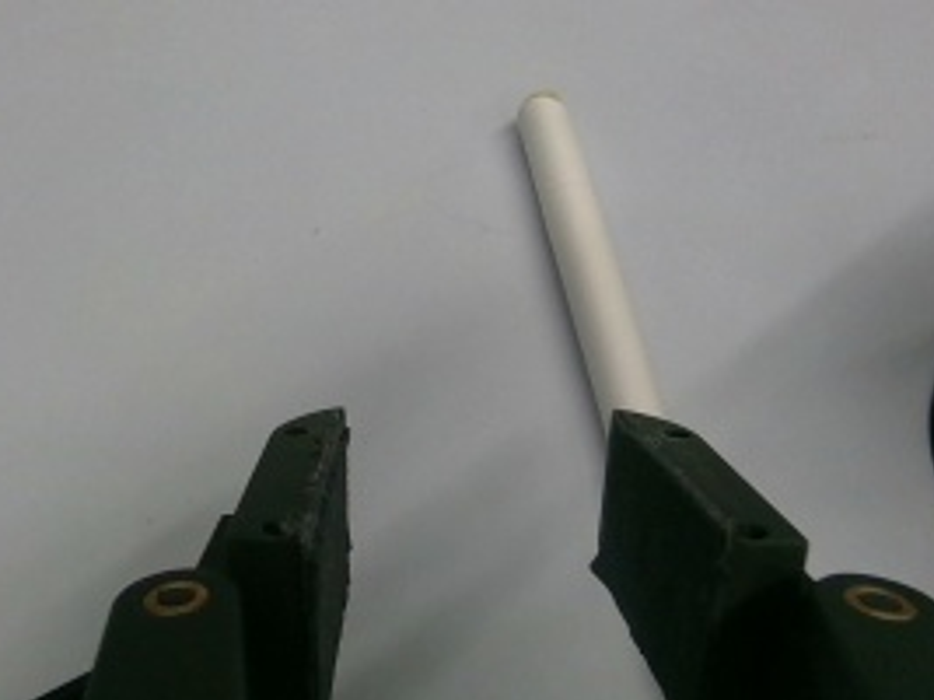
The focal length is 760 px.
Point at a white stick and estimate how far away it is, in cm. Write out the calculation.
Location: (585, 264)
Endpoints: (558, 269), (615, 252)
Span in the image = √((615 − 558)² + (269 − 252)²) = 59 px
Physical span ≈ 1.3 cm
Distance from the camera = focal length × physical span ÷ span in the image = 760 × 1.3 ÷ 59 = 16.7 cm
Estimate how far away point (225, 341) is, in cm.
16.7
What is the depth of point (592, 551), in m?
0.15
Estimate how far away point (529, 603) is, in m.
0.15
